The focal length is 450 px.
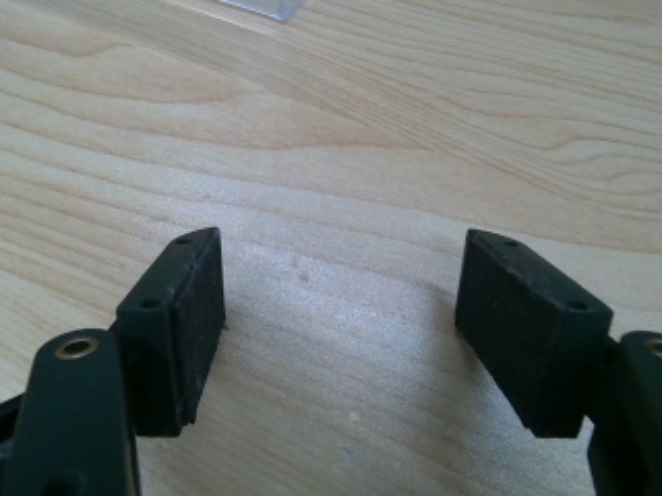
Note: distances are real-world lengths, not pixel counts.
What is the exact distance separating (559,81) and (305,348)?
123 mm

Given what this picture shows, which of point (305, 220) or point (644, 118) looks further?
point (644, 118)

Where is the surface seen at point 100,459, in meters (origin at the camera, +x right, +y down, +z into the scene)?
(-0.024, 0.022, 0.045)

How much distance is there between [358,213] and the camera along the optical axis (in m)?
0.124

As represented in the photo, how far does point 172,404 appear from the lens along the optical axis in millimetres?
67

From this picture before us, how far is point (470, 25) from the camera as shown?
0.165 metres

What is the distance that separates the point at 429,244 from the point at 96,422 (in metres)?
0.091

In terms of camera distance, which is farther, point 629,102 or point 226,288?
point 629,102

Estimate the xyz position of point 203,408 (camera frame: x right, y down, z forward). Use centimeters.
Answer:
(-2.8, 3.6, 9.8)

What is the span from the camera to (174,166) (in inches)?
5.07

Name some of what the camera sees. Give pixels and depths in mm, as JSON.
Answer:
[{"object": "pale wood-grain worktop", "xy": [385, 135], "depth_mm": 138}]

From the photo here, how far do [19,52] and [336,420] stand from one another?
0.526ft

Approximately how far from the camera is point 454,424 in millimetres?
99

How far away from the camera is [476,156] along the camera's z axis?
13.6 centimetres

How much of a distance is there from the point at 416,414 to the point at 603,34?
0.153 meters

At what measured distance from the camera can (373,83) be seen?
0.488 ft

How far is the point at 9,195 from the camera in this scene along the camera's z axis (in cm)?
12.2

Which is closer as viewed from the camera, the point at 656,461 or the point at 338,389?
the point at 656,461
